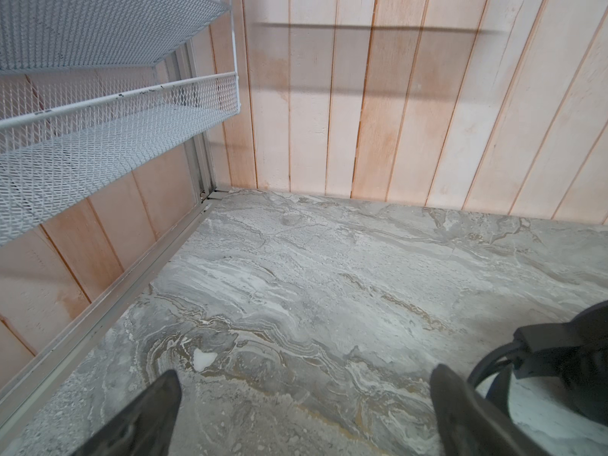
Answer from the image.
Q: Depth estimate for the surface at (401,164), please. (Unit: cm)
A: Looks like 44.7cm.
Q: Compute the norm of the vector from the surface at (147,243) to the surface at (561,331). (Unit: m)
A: ~0.483m
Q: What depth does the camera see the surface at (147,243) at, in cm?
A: Looks like 40.0cm.
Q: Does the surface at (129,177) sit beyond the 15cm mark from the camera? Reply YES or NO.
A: YES
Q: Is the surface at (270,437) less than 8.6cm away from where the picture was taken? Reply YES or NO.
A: NO
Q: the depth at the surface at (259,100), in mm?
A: It's 438mm away.
